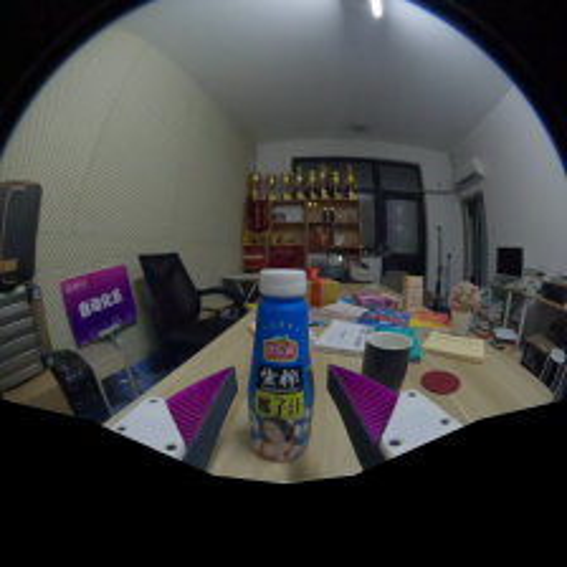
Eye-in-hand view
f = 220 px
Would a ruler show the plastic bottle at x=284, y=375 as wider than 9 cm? No
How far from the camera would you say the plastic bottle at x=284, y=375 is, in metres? I'd estimate 0.178 m.
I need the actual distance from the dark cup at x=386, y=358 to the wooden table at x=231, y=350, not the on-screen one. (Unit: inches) About 14.2 in.
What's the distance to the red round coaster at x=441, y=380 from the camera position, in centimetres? Estimated at 31.4 cm.
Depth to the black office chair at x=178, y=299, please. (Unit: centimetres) Estimated at 140.9 cm.
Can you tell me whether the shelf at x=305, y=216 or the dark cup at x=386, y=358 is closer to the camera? The dark cup.
